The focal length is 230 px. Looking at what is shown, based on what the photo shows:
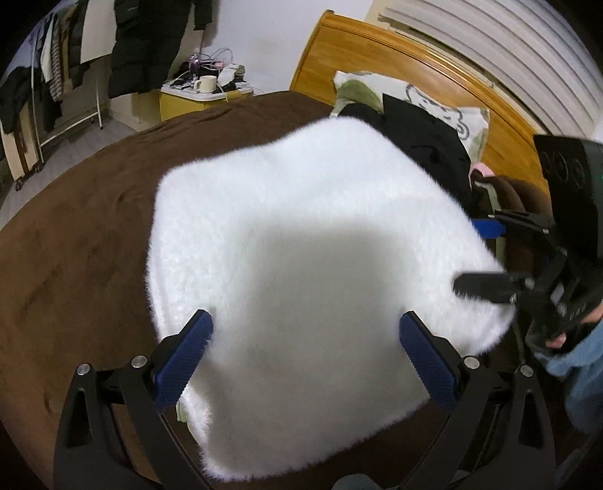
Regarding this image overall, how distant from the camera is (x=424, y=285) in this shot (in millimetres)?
118

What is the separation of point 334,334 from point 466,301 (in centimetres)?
8.2

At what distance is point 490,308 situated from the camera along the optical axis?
0.106 m

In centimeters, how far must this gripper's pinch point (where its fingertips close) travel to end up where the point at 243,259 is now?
4.5

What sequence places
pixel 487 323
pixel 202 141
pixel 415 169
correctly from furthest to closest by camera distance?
pixel 202 141, pixel 415 169, pixel 487 323

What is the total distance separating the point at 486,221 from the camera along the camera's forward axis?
160 millimetres

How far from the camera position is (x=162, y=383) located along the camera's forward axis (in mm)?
57

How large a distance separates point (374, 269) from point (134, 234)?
321 mm

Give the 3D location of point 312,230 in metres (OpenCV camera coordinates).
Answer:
(0.007, -0.013, 0.143)

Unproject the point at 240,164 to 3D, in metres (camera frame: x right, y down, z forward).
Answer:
(-0.056, -0.079, 0.197)

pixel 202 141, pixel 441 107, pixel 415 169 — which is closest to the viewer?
pixel 415 169

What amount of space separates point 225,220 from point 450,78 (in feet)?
3.061

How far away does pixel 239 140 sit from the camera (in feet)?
1.581

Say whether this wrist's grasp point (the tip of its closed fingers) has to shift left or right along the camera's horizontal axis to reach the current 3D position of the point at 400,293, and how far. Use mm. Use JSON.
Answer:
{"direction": "right", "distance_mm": 55}

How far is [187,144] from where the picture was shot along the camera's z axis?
0.421 meters

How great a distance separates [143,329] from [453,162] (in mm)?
789

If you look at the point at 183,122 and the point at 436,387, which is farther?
the point at 183,122

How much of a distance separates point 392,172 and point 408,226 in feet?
0.202

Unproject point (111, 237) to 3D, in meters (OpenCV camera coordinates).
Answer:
(-0.280, -0.020, 0.255)

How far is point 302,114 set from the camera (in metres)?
0.684

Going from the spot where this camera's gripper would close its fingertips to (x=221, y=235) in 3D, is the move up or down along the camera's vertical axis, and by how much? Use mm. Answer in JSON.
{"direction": "up", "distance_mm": 45}

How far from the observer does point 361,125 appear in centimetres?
22.9

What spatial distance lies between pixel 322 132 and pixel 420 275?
188 millimetres

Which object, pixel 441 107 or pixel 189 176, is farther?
pixel 441 107

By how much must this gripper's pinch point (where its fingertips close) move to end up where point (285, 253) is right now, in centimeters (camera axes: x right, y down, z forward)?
(-0.9, -3.3, 0.5)

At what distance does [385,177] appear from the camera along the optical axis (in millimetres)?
167

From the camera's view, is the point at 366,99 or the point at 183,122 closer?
the point at 183,122
